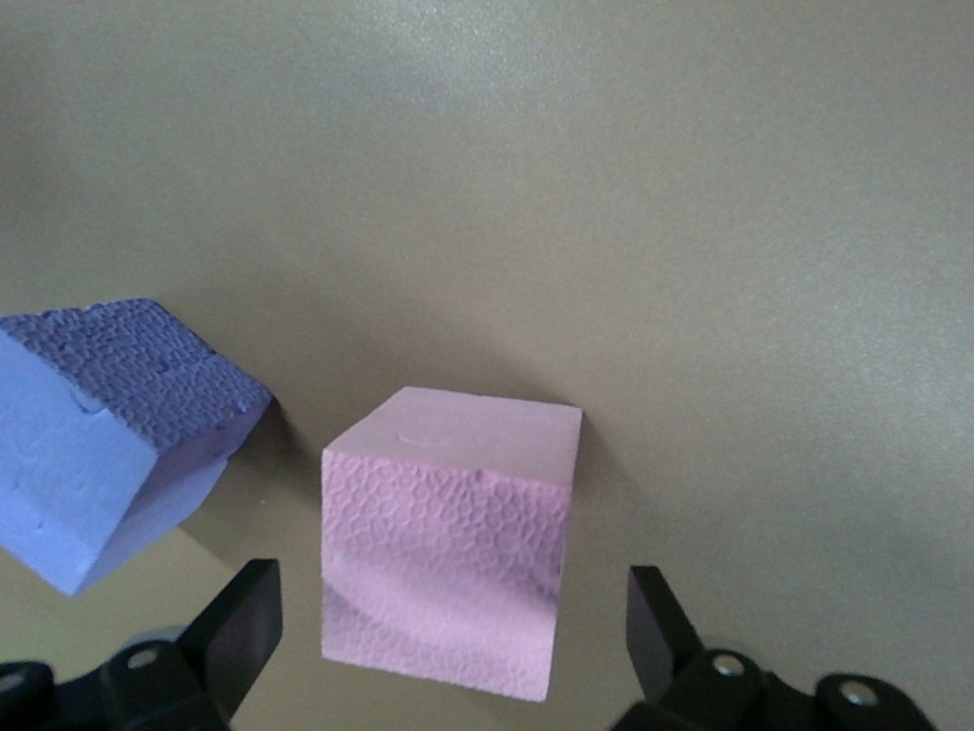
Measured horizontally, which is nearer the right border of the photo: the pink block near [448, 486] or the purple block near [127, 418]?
The pink block
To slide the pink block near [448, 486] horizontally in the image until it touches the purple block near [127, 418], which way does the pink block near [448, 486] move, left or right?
Left
